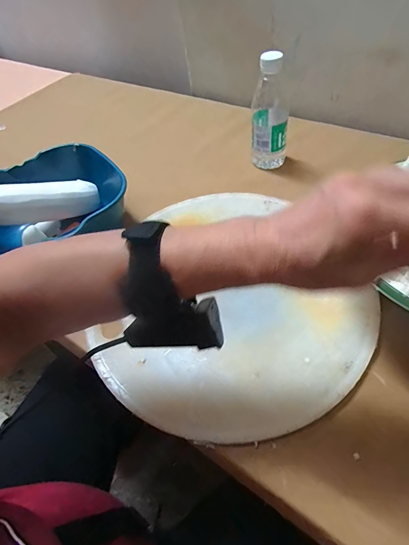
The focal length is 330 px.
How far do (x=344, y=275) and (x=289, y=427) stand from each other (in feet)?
0.621

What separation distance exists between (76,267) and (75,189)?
1.103 feet

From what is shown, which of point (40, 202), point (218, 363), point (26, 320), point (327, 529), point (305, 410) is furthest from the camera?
point (40, 202)

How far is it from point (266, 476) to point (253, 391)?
2.78 inches

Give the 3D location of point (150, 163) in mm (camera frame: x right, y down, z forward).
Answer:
(-110, -223, 665)

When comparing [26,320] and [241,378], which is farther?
[241,378]

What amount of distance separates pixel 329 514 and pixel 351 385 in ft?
0.356

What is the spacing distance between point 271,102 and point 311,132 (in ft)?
0.444

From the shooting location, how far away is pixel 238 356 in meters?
0.357

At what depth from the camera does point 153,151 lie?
2.249ft

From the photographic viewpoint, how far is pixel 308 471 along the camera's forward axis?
29.6 cm

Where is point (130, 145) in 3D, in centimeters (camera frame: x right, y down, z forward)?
(-16.3, -28.0, 71.6)

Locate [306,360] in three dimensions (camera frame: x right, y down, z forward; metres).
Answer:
(0.106, 0.090, 0.345)

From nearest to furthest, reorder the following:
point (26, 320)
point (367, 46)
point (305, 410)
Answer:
point (26, 320)
point (305, 410)
point (367, 46)

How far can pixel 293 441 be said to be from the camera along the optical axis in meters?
0.309

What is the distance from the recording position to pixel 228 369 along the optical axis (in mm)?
350

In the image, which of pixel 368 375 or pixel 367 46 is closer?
pixel 368 375

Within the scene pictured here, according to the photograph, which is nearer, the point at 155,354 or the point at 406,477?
the point at 406,477

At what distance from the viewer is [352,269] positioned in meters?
0.186

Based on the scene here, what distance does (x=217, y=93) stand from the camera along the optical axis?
0.760 meters

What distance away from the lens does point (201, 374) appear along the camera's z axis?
0.351 m

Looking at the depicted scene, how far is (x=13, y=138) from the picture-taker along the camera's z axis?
82.0 centimetres

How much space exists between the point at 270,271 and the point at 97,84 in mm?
899
